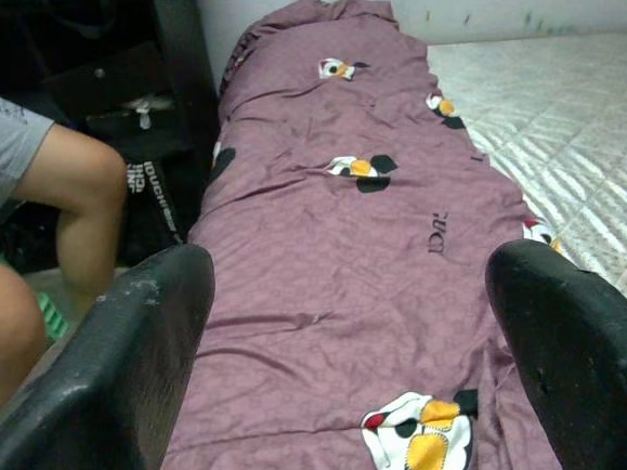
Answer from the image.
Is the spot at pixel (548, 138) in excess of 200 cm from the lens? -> no
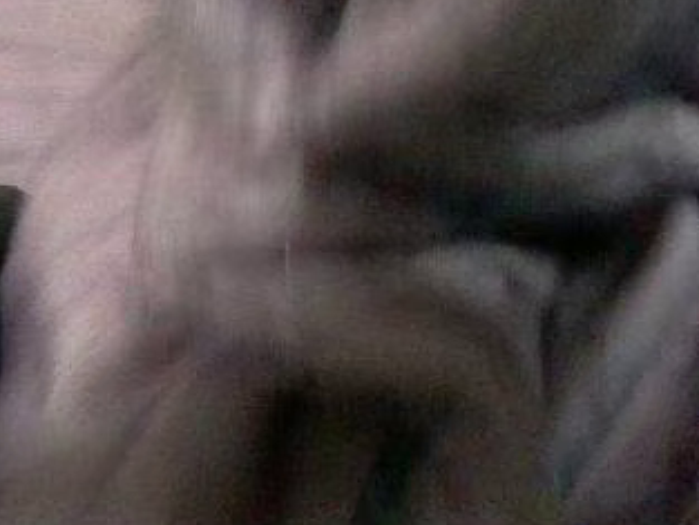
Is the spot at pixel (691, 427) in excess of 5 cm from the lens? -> yes
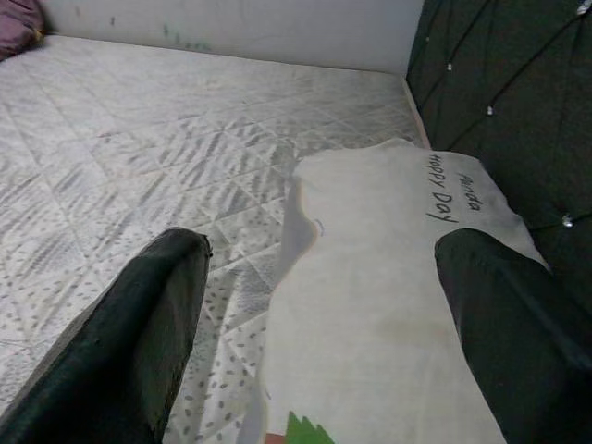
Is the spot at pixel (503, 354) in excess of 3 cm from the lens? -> yes
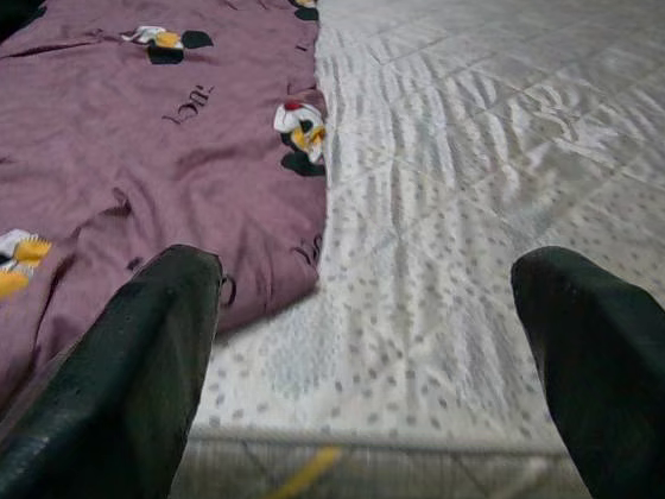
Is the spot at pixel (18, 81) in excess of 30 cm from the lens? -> yes
